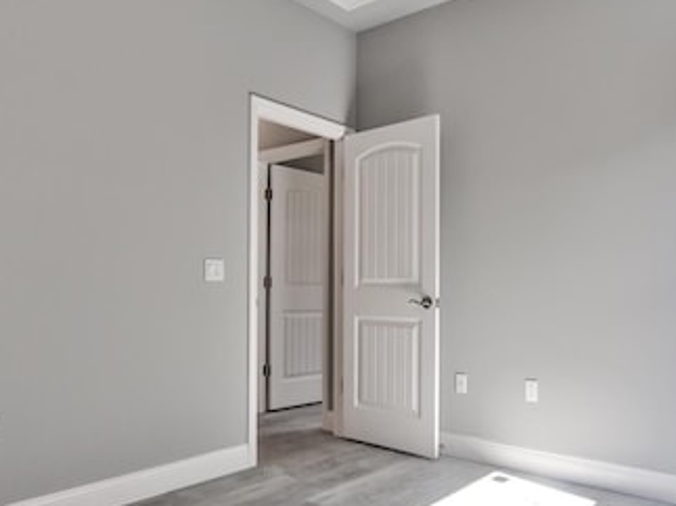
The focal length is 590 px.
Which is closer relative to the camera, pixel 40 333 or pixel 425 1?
pixel 40 333

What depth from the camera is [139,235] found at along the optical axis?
2.99 meters

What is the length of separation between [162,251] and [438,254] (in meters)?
1.59

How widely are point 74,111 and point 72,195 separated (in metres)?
0.38

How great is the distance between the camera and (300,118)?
3.86 m

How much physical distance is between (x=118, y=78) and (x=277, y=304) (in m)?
2.63

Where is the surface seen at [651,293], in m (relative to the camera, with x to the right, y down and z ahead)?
(1.57, 0.21, 2.86)

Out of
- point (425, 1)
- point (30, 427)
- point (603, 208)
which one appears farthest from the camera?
point (425, 1)

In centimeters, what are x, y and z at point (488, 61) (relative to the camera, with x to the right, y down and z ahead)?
(92, -114, 359)

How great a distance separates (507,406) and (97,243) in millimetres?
2356

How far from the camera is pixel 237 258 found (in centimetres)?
344

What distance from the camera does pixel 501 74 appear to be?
353 centimetres

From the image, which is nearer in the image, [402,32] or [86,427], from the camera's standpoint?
[86,427]

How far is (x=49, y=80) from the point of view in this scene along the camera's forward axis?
2.72 m

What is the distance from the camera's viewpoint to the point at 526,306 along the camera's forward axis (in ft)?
10.9

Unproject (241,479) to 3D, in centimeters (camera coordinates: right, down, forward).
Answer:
(-51, 124, 319)

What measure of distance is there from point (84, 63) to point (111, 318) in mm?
1178

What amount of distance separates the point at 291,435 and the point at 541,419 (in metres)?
1.79

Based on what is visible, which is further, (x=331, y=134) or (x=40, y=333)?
(x=331, y=134)

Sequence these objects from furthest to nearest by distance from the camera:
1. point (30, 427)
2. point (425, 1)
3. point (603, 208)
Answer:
point (425, 1)
point (603, 208)
point (30, 427)

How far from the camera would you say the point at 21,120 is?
262 centimetres

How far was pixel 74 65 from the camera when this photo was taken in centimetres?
280

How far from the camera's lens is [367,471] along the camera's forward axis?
331 centimetres
